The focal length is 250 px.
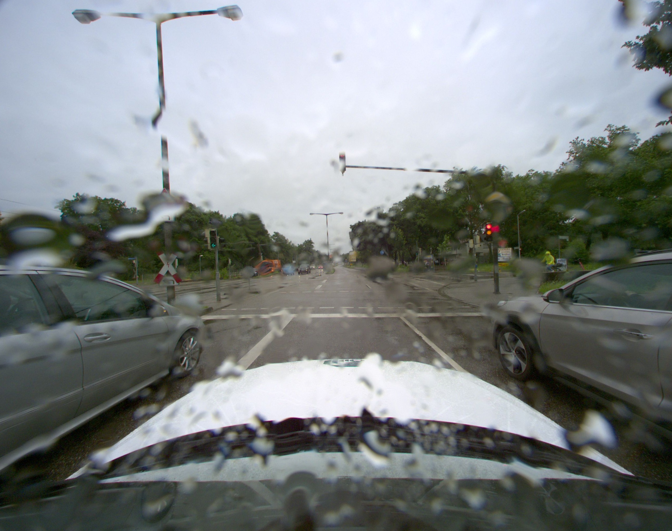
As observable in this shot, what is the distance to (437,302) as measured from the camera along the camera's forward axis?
10026mm

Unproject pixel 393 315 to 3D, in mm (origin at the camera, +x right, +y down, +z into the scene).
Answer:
(1583, 1507, 7472)

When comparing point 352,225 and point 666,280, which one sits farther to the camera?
point 352,225

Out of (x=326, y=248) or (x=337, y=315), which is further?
(x=326, y=248)

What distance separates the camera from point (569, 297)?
2.60 metres

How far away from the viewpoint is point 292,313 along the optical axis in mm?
7945

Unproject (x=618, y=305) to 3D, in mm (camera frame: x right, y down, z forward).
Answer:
(2329, 340, 2110)

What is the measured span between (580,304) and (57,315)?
4661 mm

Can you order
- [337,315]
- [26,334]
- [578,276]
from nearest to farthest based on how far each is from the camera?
1. [26,334]
2. [578,276]
3. [337,315]

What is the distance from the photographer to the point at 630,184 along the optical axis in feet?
110

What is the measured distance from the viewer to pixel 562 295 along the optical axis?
271cm

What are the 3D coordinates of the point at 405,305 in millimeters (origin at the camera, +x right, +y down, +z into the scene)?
(2380, 1506, 9166)

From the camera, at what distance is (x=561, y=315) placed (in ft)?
8.47

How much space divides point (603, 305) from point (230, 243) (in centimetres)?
7096

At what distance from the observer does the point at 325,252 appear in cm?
4181

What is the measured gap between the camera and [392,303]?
9.81 meters

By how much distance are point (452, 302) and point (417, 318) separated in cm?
343

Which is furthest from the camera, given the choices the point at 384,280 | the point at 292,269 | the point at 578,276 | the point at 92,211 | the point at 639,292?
the point at 92,211

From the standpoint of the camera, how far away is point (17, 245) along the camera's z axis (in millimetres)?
46621

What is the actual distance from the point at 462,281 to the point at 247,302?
14.9 m

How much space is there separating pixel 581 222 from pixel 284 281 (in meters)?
46.2

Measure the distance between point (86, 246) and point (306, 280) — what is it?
143ft

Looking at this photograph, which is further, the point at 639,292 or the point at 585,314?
the point at 585,314
